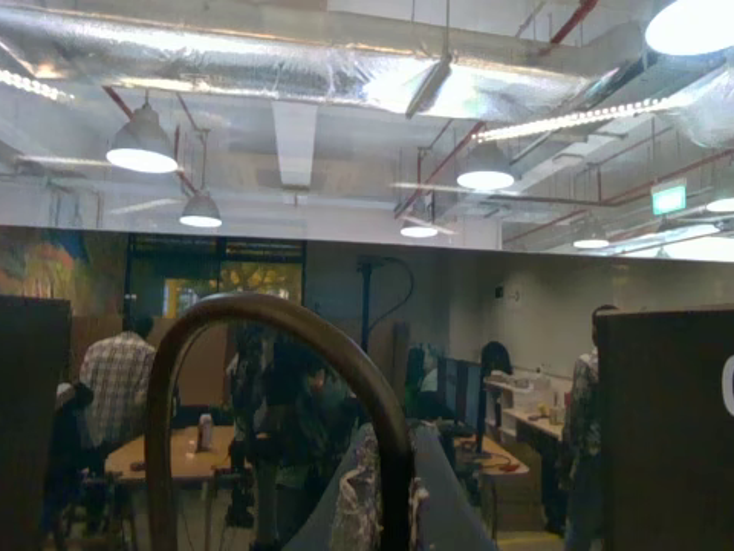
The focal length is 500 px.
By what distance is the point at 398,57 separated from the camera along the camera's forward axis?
2.118m

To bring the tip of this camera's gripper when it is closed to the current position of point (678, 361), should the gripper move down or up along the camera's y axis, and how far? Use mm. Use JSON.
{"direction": "down", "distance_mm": 82}

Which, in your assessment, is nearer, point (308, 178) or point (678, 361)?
point (678, 361)

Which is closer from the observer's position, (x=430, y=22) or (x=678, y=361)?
(x=678, y=361)

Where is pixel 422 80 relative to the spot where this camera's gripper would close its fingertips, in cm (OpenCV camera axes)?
(25.4, -93.6, 218.7)

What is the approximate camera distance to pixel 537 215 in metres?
3.716

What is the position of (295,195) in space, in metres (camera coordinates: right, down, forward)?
(-0.500, -0.574, 3.606)

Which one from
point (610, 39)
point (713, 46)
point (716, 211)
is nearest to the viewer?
point (713, 46)

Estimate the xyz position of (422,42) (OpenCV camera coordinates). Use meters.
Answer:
(0.246, -1.019, 2.153)

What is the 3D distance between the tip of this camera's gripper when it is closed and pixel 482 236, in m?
3.709

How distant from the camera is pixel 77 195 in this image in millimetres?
3493

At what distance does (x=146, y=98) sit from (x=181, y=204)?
32.99 inches

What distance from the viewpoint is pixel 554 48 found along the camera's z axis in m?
2.254

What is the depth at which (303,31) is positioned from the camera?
81.23 inches

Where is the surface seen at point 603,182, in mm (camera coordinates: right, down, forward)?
(1815, -711, 3673)

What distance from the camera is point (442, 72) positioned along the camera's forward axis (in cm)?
223.7

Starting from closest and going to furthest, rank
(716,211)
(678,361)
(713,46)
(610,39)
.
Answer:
(678,361) → (713,46) → (610,39) → (716,211)

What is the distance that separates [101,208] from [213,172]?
2.574 ft

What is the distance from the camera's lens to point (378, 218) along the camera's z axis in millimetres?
3650

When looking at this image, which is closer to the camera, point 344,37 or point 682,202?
point 344,37

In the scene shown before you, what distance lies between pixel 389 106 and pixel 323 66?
43.3 cm

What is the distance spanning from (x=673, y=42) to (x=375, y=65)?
126.4 centimetres

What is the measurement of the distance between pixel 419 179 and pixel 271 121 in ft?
3.810

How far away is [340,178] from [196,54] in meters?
1.635

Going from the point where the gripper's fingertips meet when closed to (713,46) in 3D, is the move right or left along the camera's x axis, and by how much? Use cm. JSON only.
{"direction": "right", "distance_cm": 144.5}

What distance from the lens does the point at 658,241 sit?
3.539 m

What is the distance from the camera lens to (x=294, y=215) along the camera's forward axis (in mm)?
3596
